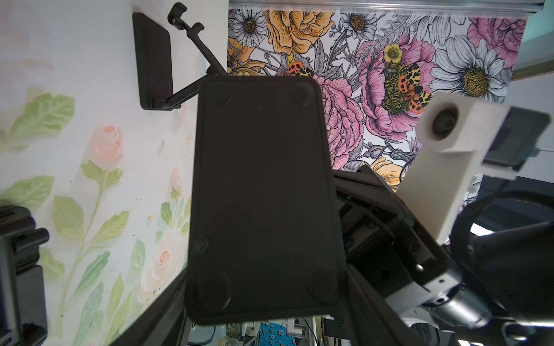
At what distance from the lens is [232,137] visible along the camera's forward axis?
9.2 centimetres

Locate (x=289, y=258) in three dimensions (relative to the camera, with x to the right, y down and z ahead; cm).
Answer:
(0.7, 3.5, 7.9)

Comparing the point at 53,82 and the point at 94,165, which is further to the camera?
the point at 94,165

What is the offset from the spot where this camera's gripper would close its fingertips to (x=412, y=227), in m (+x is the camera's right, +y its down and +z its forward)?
(0.095, -0.013, 0.036)

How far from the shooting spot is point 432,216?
0.131 m

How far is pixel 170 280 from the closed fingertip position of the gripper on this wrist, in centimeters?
39.8

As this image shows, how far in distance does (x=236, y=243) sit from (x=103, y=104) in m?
0.248

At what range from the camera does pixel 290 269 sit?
78mm

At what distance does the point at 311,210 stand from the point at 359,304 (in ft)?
0.129

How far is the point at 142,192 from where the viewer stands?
11.62 inches

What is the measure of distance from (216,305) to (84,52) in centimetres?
26.3

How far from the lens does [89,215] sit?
0.215m

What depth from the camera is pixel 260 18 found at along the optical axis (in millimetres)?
655

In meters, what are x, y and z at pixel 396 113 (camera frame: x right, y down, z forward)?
(0.445, -0.179, 0.689)

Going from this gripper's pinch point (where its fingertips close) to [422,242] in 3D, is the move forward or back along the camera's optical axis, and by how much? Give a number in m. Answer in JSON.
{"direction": "forward", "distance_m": 0.028}

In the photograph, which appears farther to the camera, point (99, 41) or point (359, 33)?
point (359, 33)

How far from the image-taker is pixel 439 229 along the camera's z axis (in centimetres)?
12.6

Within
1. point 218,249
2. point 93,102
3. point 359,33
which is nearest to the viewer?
point 218,249

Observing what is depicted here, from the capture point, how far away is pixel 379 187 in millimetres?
148

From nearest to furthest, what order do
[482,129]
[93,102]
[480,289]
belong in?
[482,129] → [480,289] → [93,102]

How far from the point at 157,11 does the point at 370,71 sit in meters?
0.640

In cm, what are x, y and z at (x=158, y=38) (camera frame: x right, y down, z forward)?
(-17.1, -18.4, 29.5)

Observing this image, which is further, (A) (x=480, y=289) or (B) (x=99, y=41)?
(B) (x=99, y=41)

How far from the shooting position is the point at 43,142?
16.8 centimetres

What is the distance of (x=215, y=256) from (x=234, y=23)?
2.533 feet

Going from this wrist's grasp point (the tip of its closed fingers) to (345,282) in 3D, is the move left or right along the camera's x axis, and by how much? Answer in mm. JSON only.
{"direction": "right", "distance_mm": 30}

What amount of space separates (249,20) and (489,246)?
0.770 meters
